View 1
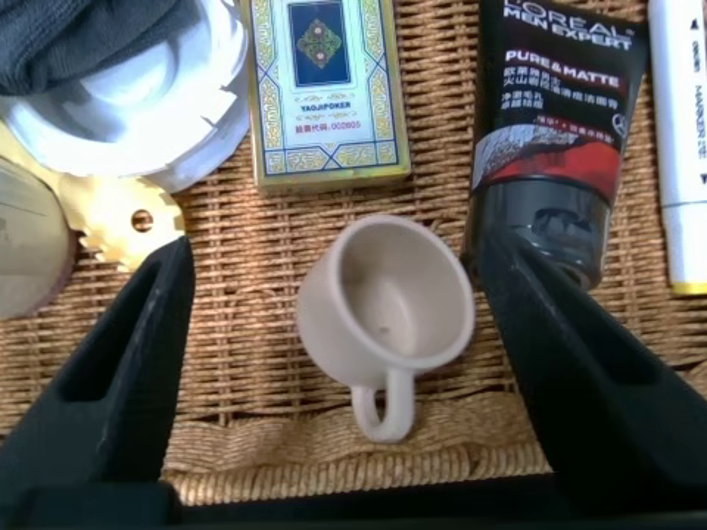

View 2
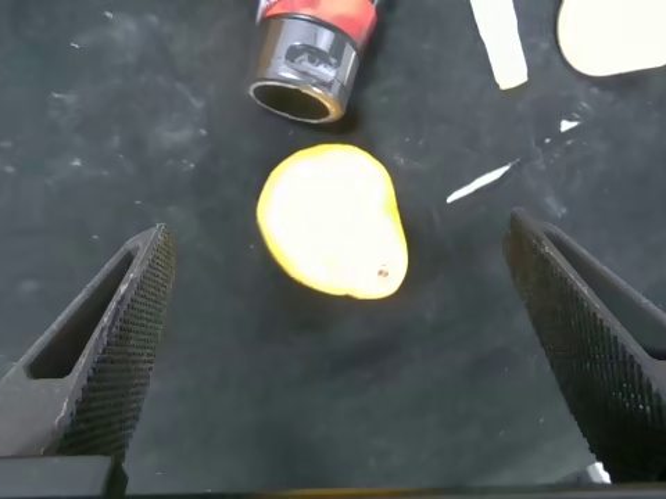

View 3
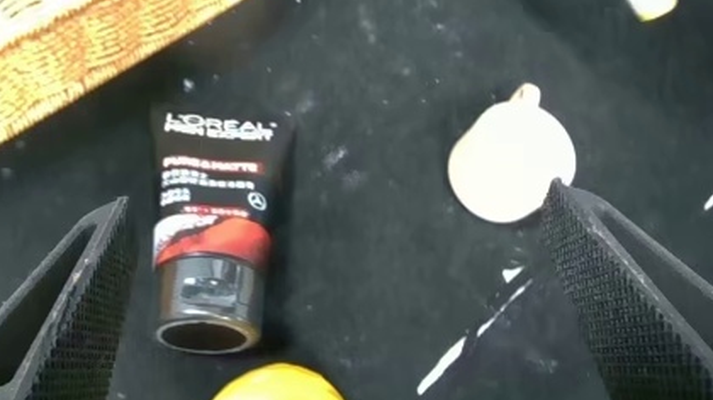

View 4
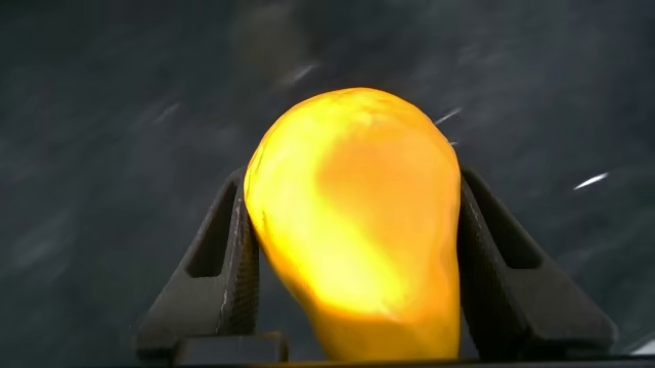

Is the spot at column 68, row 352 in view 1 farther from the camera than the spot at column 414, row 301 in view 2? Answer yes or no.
no
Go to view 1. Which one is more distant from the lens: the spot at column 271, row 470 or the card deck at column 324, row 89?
the card deck at column 324, row 89
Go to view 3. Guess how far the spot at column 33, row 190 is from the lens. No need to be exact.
253 mm
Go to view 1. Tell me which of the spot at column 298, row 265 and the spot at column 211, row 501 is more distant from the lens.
the spot at column 298, row 265
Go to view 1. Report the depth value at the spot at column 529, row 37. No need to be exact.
198 mm
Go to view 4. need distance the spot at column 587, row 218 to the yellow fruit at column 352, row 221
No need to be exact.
274 mm
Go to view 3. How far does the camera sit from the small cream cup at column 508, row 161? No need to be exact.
289 mm
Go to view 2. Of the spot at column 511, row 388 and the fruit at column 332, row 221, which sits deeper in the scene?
the spot at column 511, row 388
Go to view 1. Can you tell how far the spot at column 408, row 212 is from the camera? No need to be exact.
211 mm
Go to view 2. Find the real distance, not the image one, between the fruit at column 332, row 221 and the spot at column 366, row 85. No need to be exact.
93 mm
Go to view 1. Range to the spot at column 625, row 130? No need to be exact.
187 mm
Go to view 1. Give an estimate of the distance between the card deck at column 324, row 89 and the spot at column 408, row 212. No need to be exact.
63 mm
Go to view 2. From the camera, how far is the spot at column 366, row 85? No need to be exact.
236 mm
